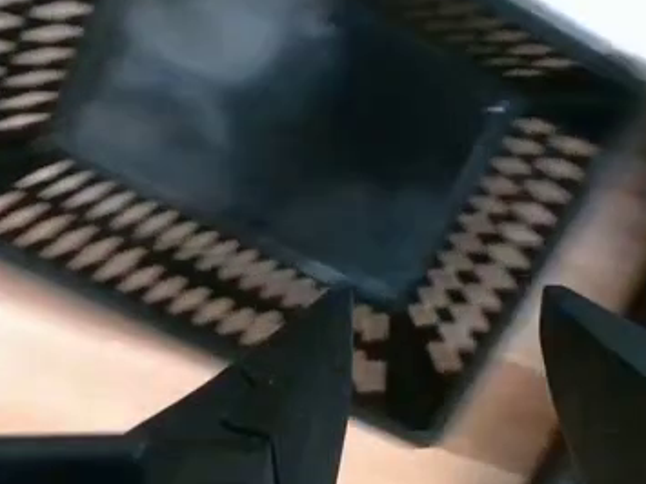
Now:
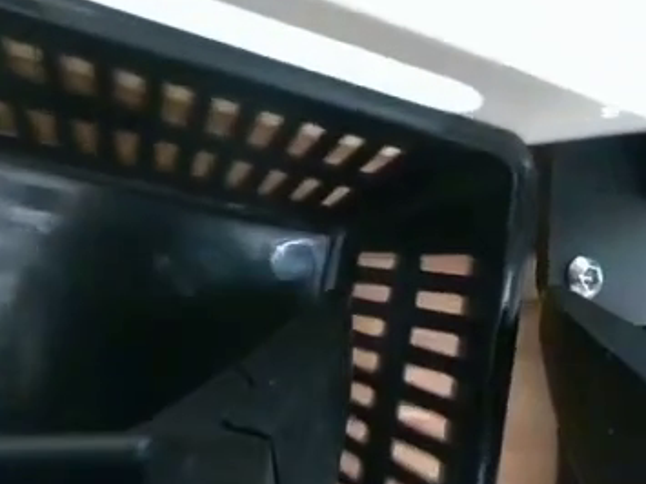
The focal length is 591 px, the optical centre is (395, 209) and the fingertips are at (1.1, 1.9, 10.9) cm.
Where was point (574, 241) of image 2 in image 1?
out of view
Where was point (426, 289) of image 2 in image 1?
[565, 157]
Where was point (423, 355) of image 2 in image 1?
[546, 199]
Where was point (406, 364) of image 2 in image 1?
[534, 201]
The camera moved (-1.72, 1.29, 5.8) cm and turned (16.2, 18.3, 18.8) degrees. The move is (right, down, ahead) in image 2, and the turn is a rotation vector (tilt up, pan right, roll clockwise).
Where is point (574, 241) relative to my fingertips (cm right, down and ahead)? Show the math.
Match in image 1: out of view, so can't triangulate
Estimated depth ≈ 17.1 cm
Right of the camera = (x − centre x) × depth / focal length = (574 − 395) × 17.1 / 591 = 5.2 cm
Down from the camera = (y − centre y) × depth / focal length = (241 − 209) × 17.1 / 591 = 0.9 cm
Offset = (right, down, depth) − fingertips = (5.2, 0.9, 17.1) − (1.1, 1.9, 10.9) = (4.1, -1.0, 6.2) cm
Would closing now pinch that exact spot? no
